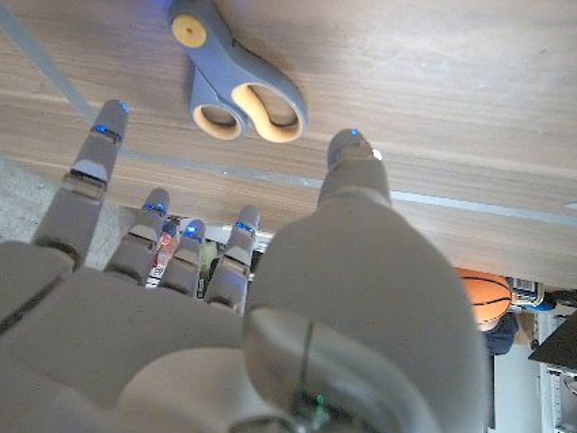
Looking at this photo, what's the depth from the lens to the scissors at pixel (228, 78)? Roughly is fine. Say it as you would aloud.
sixteen centimetres
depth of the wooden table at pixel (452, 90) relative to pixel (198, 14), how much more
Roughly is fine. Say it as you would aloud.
five centimetres
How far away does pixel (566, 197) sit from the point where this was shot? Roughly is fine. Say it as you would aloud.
twenty-eight centimetres
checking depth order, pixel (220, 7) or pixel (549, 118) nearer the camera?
pixel (220, 7)
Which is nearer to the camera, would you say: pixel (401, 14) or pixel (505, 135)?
pixel (401, 14)
